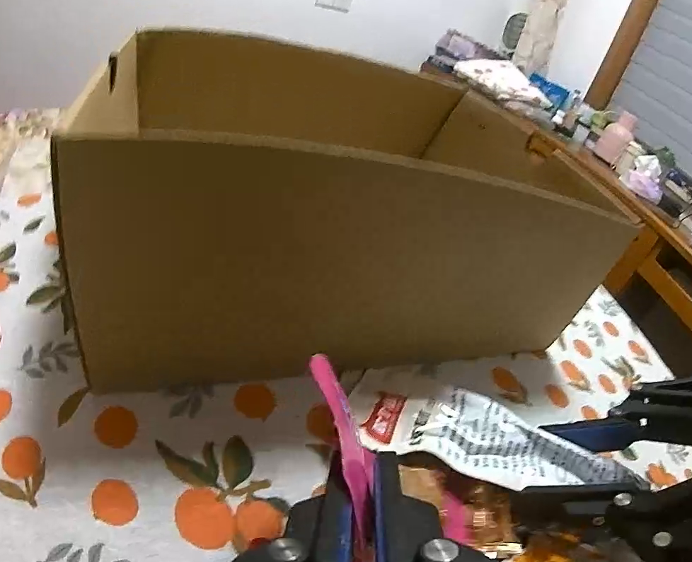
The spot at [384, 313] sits 20 centimeters from the camera.
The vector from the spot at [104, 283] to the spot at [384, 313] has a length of 12 centimeters.
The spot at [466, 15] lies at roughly 198 centimeters from the camera.
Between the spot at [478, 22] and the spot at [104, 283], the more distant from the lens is the spot at [478, 22].
